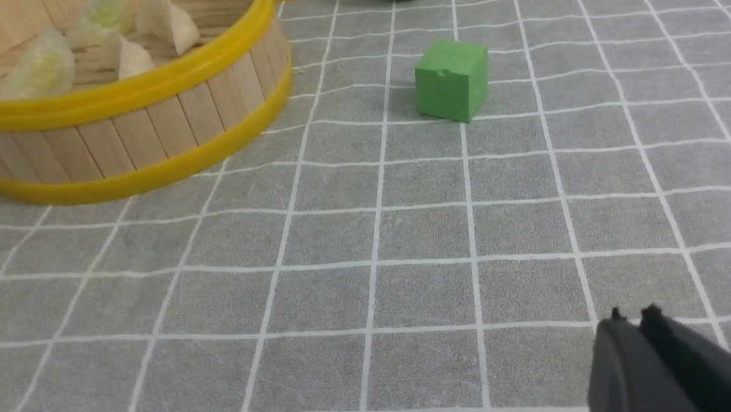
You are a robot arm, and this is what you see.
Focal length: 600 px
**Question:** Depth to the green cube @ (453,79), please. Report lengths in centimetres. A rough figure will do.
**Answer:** approx. 36 centimetres

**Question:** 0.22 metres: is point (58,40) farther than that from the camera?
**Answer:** yes

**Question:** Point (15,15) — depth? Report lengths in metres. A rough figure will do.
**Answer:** approx. 0.43 metres

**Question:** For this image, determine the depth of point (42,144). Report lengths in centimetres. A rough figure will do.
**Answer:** approx. 34 centimetres

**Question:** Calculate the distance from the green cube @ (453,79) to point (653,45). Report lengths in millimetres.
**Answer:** approx. 158 millimetres

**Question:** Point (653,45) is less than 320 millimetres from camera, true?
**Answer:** no

